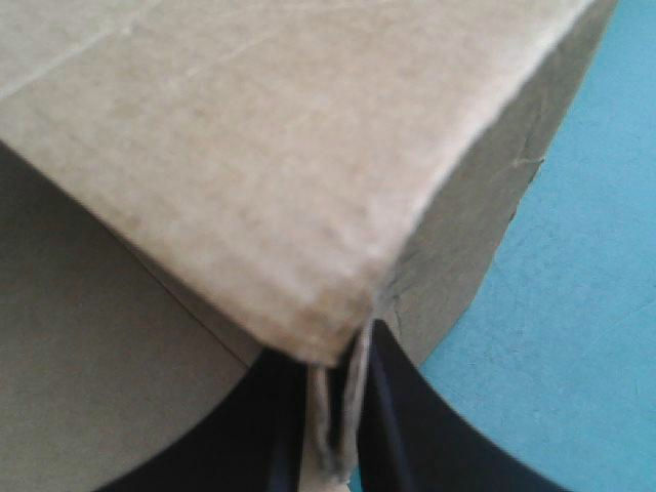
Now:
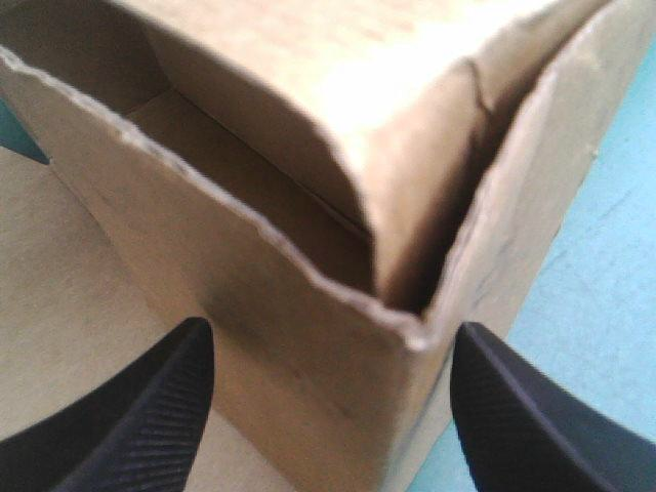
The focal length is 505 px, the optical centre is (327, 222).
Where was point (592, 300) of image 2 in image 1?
[504, 285]
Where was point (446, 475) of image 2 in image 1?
hidden
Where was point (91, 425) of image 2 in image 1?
on the gripper
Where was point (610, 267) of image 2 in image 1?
[521, 251]
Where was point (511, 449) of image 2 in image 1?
on the gripper
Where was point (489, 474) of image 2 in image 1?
on the gripper
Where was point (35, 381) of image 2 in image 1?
out of view
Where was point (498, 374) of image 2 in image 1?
on the gripper
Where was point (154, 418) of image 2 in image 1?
on the gripper
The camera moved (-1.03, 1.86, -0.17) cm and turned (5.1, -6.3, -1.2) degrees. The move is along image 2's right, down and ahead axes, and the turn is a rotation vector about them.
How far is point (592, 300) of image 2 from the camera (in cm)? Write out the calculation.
In image 1: (504, 285)
Lens distortion: small
Corrected for the turn = (504, 285) rotated by (-5.1, 6.3, 1.2) degrees = (571, 340)
Parallax in y = 340 - 300 = 40 px
Pixels from centre = 340 - 222 = 118 px
Depth = (focal length · move down - pixels from centre · move ahead) / parallax = (505 · 1.86 - 118 · (-0.17)) / 40 = (939.3 - (-20.06)) / 40 = 959.36 / 40 = 24.0 cm
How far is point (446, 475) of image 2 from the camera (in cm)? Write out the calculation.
In image 1: hidden, so can't triangulate
Depth ≈ 20.5 cm
